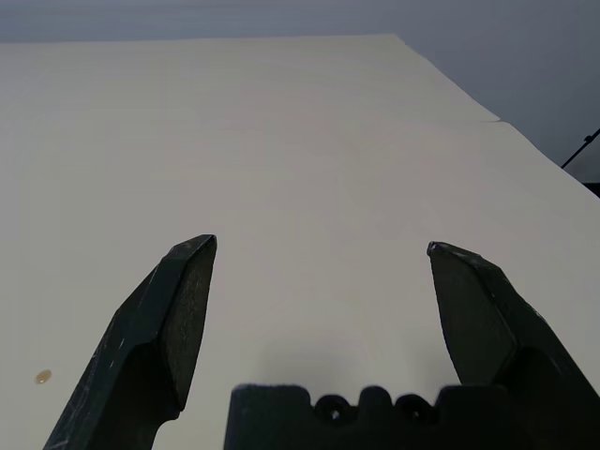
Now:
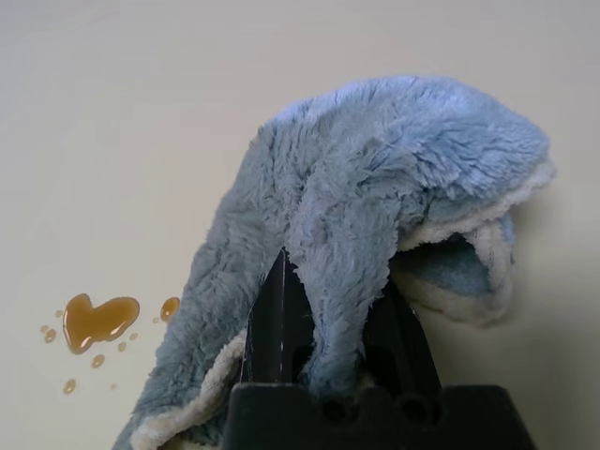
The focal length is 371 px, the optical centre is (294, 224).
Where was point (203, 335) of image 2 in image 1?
out of view
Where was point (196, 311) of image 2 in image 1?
out of view
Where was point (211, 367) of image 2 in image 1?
out of view
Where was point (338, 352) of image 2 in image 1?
out of view
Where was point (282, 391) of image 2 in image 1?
on the gripper
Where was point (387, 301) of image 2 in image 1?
out of view
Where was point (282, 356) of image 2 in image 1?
on the gripper
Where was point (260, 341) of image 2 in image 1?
on the gripper
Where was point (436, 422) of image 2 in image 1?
on the gripper
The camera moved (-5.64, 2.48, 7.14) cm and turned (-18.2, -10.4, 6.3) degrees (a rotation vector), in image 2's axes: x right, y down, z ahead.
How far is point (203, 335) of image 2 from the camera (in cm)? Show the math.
Match in image 1: out of view, so can't triangulate
Estimated depth ~ 10.6 cm
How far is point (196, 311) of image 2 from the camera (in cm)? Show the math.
Match in image 1: out of view, so can't triangulate
Estimated depth ~ 10.7 cm
